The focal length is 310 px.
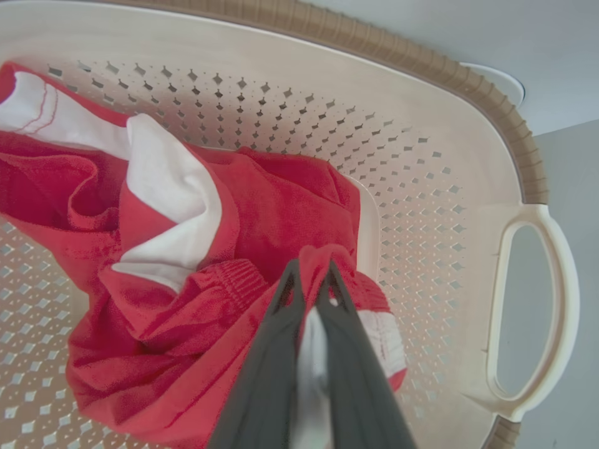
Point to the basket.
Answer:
(511, 118)

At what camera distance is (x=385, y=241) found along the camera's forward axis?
21.5 cm

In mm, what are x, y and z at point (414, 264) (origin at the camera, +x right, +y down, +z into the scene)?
(74, 26, 191)

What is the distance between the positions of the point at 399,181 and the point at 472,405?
5.27 inches

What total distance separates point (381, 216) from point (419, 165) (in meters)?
0.048

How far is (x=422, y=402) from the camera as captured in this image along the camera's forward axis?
0.165 meters

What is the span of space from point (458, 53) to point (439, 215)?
0.358ft

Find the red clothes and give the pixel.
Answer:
(261, 205)

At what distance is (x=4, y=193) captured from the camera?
0.528ft

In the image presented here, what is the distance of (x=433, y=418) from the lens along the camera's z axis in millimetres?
154

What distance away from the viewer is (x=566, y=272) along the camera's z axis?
0.360 feet

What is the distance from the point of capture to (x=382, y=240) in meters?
0.218

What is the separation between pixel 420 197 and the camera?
7.47 inches

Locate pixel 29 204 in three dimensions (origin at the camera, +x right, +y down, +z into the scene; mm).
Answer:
(-142, -11, 163)

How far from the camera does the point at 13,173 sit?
0.164 metres
